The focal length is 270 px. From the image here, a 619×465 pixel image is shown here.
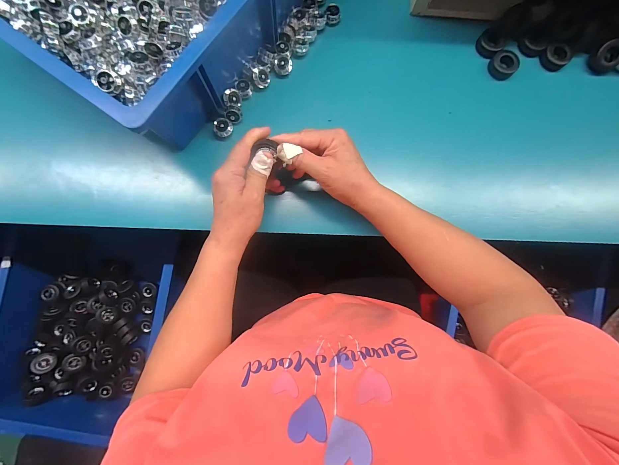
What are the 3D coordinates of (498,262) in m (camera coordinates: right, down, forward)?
(0.209, 0.033, 0.295)

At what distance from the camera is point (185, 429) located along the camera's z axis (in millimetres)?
188

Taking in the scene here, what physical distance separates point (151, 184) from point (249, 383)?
0.29 meters

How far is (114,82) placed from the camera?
30.1cm

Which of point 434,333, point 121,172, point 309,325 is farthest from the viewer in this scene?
point 121,172

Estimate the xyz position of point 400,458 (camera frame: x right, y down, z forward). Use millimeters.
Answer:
(53, 130, 154)

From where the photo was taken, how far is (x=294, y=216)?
0.37m

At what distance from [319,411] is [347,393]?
0.98 inches

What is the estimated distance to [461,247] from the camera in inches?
11.81

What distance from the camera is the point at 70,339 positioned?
1.734 ft

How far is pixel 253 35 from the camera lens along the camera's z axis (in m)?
0.38

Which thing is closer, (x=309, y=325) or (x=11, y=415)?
(x=309, y=325)

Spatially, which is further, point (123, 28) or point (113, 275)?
point (113, 275)

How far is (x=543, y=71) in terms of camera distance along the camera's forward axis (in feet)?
1.41

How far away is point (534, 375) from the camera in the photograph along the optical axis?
207 mm

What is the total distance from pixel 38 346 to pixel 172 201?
0.48m

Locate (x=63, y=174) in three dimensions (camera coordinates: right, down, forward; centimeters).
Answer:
(-33.5, -7.8, 36.4)

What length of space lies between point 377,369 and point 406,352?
0.103 ft

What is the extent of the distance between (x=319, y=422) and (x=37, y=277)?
64.4cm

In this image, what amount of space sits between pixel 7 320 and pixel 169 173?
0.45 meters

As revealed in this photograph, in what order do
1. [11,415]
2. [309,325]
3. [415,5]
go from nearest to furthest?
1. [309,325]
2. [415,5]
3. [11,415]

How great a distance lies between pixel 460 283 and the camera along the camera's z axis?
298mm
